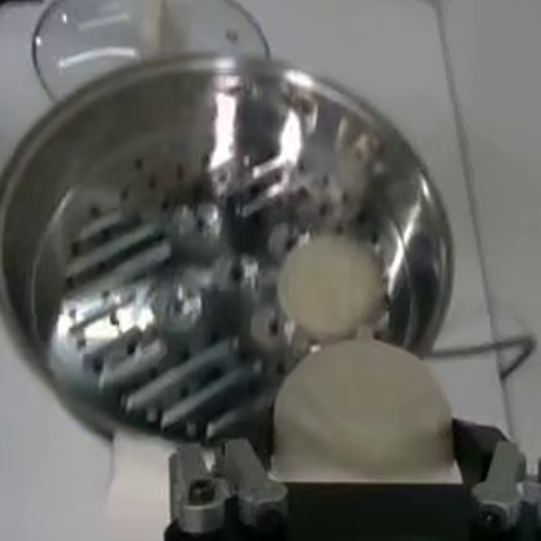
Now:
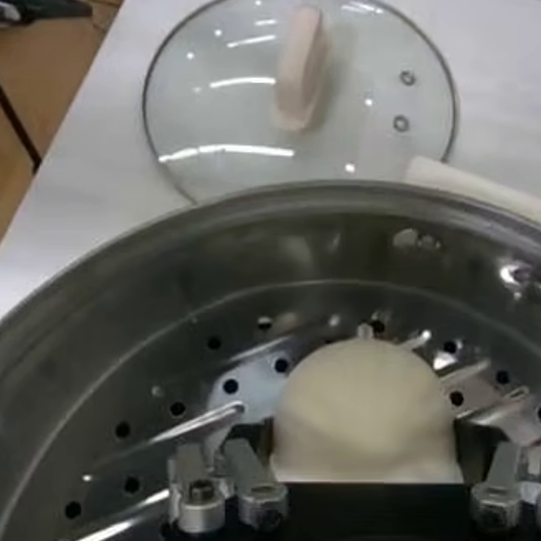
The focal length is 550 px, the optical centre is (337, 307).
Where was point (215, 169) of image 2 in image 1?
hidden
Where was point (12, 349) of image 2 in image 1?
[41, 137]
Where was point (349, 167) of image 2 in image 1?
hidden
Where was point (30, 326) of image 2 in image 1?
[48, 126]
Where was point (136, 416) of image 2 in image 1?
[98, 202]
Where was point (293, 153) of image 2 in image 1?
hidden
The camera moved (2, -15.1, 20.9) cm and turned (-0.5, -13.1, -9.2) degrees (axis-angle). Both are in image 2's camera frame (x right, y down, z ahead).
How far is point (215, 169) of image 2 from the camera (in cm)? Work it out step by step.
In image 1: hidden, so can't triangulate
Estimated depth ≈ 46.8 cm
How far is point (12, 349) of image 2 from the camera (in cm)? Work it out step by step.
In image 1: (41, 137)
Lens distortion: small
Without the rotation = (41, 137) rotated by (0.5, 13.1, 9.2) degrees = (214, 114)
Shift in y = 114 - 349 = -235 px
Pixels from centre = 114 - 307 = -193 px
Depth = (focal length × move down - pixels from centre × move ahead) / shift = (550 × (-15.1) - (-193) × 20.9) / (-235) = (-8305 - (-4033.7)) / (-235) = -4271.3 / (-235) = 18.2 cm
